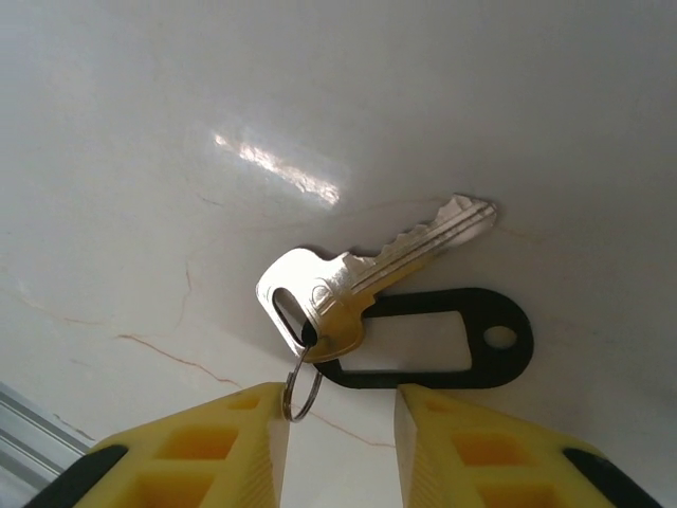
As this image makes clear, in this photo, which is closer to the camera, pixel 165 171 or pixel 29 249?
pixel 165 171

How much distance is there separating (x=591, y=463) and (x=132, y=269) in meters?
0.105

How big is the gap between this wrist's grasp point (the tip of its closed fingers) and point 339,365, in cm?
0.8

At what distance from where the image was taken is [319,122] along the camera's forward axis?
74mm

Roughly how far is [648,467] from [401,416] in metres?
0.049

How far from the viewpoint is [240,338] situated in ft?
0.344

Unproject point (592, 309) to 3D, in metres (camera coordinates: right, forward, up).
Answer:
(0.045, 0.072, -0.010)

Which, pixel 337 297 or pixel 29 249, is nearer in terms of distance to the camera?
pixel 337 297

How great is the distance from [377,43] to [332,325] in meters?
0.055

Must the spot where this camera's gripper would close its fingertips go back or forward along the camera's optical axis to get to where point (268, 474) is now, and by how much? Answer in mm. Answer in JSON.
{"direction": "back", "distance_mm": 22}

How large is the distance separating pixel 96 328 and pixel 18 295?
0.102ft

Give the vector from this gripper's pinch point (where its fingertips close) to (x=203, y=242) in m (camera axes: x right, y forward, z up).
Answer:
(-0.032, 0.001, 0.036)

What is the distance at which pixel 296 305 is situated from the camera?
0.094m

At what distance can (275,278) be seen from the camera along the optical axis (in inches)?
3.61

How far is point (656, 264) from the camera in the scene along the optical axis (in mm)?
66

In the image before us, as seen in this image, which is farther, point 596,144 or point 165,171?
point 165,171

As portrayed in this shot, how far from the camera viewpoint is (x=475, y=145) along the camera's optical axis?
6.7 cm

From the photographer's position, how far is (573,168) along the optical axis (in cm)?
6.4

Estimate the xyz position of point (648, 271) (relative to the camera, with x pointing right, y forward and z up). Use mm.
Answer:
(51, 67, -3)

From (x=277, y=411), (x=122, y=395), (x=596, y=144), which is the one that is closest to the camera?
(x=596, y=144)

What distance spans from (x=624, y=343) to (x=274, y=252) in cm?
6.8

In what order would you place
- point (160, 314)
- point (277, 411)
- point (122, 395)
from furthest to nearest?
point (122, 395)
point (160, 314)
point (277, 411)

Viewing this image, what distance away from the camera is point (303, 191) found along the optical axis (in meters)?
0.081

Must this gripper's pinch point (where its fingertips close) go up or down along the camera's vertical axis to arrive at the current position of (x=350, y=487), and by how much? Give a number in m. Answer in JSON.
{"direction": "down", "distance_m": 0.032}

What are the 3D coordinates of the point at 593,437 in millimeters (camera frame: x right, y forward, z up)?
(52, 83, -37)

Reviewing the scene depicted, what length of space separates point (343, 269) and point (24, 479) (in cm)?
21.7

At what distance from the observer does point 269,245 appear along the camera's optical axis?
89 mm
